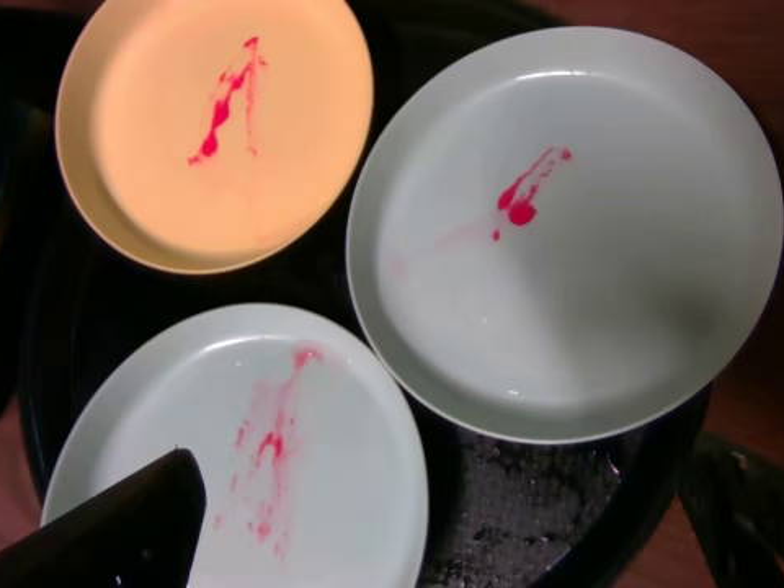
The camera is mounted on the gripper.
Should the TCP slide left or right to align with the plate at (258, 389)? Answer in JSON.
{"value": "left"}
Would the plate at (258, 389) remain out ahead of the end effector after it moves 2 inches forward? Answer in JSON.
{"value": true}
